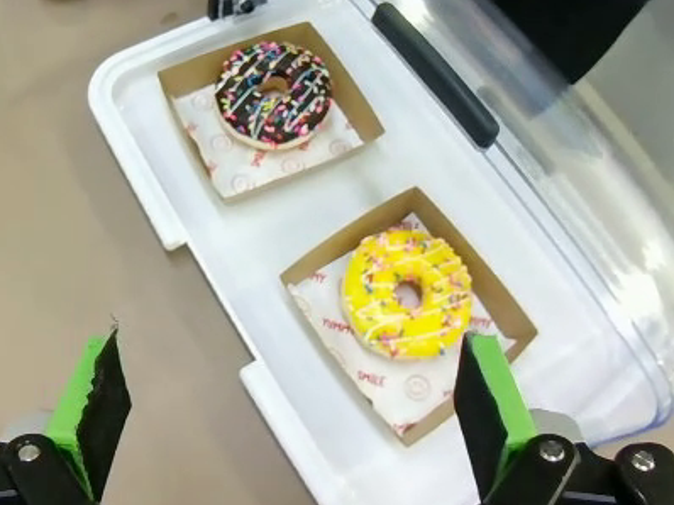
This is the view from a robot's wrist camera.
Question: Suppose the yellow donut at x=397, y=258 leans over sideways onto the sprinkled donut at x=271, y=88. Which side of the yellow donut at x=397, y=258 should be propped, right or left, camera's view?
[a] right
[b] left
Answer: b

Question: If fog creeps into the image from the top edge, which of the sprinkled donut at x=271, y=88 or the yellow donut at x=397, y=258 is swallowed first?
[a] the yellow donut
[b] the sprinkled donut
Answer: b

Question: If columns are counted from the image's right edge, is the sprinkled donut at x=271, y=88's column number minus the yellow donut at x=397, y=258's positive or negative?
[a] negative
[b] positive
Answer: b

